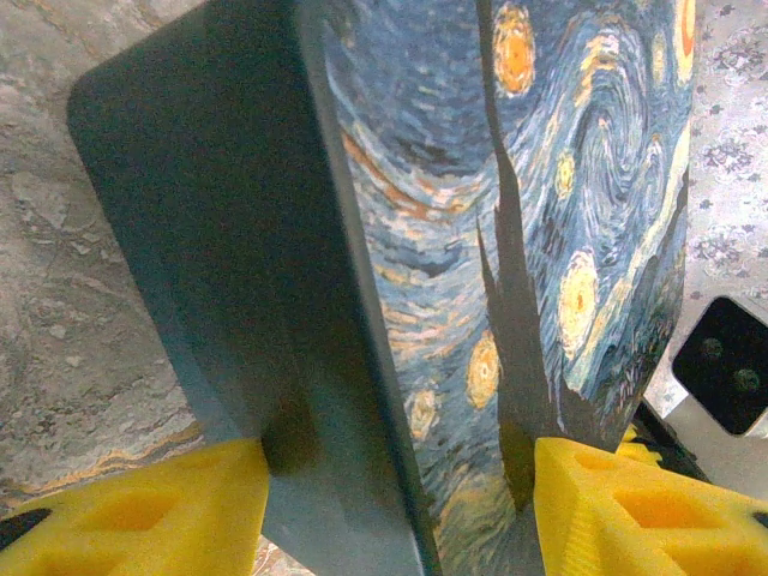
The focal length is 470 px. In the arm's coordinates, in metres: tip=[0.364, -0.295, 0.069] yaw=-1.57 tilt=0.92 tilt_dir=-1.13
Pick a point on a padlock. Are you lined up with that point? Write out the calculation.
Padlock: at (727, 365)
Going straight down, the gripper lands at: (396, 465)
Error right in the image ≈ 0.150 m
Error up in the image ≈ -0.004 m
Image right, in the arm's axes = (cos(yaw), sin(yaw)) = (cos(-1.57), sin(-1.57)) = (0.001, -1.000)
Image up, in the arm's axes = (-sin(yaw), cos(yaw)) = (1.000, 0.001)
Move = error right × image right + error up × image up = 0.150 × (0.001, -1.000) + (-0.004) × (1.000, 0.001) = (-0.004, -0.150) m
Goal = tip + move = (0.364, -0.295) + (-0.004, -0.150) = (0.360, -0.445) m
Distance to move = √((-0.004)² + (-0.150)²) = 0.150 m
Lined up (within 0.02 m)? 0.150 ≥ 0.02, so no
